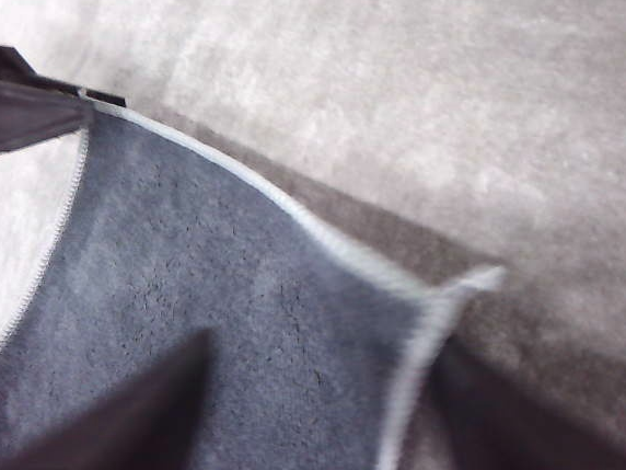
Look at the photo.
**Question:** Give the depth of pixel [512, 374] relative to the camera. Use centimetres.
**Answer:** 11.8 cm

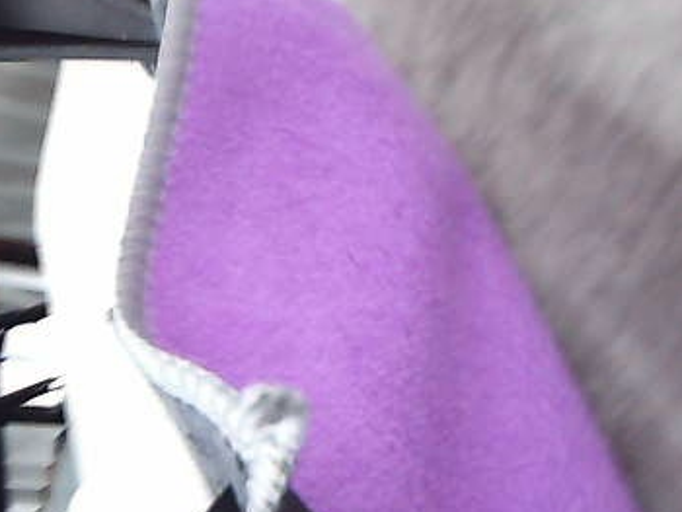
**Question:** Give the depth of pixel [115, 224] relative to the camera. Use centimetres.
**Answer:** 50.8 cm

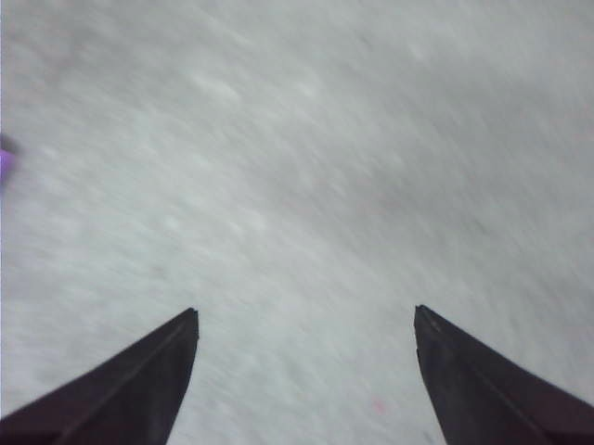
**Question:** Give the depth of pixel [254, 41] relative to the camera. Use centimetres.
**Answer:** 34.3 cm

